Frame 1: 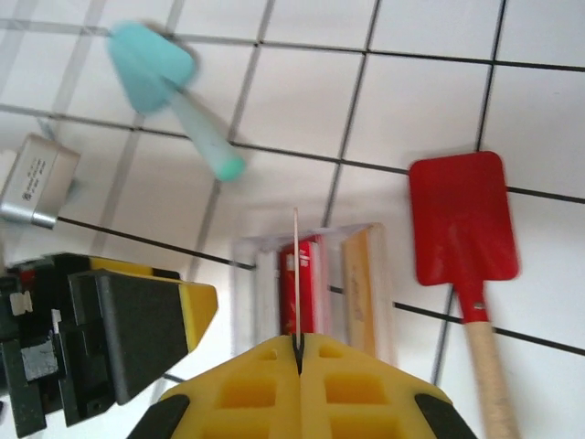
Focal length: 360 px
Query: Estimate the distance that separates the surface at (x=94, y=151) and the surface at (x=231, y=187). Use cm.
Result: 15.1
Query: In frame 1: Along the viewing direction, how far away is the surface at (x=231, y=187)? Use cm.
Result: 30.8
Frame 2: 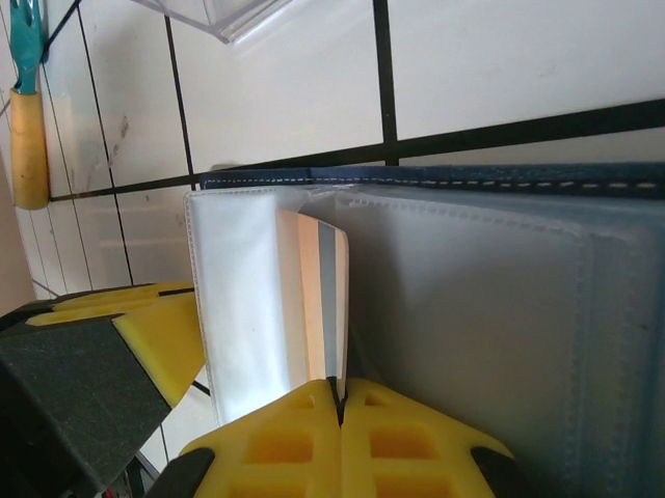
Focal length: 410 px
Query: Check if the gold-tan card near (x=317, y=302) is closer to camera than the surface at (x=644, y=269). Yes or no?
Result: no
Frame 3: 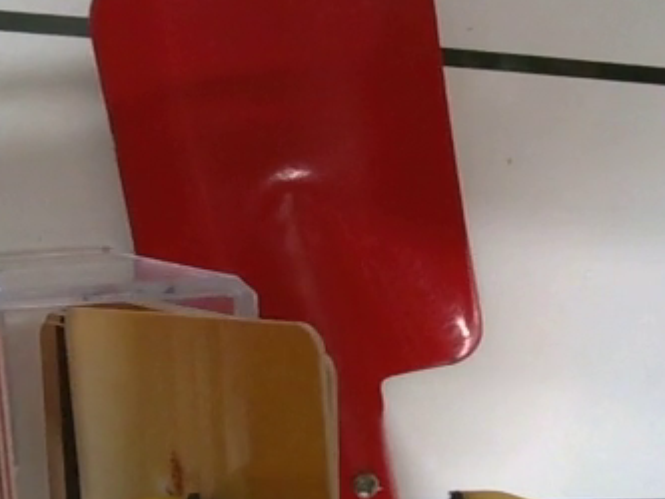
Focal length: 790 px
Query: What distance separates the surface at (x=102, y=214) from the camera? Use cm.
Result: 15.8
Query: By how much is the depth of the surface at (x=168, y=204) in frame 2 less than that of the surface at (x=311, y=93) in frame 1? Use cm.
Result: 12.4
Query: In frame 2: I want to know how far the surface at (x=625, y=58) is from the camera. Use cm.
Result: 6.0
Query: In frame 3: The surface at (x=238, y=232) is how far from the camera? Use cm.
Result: 15.5
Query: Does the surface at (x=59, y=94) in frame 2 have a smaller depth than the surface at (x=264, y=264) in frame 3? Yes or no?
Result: no
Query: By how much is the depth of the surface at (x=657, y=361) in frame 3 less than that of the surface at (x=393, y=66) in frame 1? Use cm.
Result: 11.3
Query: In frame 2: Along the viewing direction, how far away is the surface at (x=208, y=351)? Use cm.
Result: 14.1
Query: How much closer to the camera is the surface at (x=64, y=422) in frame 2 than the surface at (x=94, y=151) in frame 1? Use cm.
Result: 22.3
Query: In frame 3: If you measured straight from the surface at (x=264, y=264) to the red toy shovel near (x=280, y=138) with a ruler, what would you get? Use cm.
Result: 2.5
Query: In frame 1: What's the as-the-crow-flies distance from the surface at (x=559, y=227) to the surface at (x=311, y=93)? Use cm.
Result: 21.3
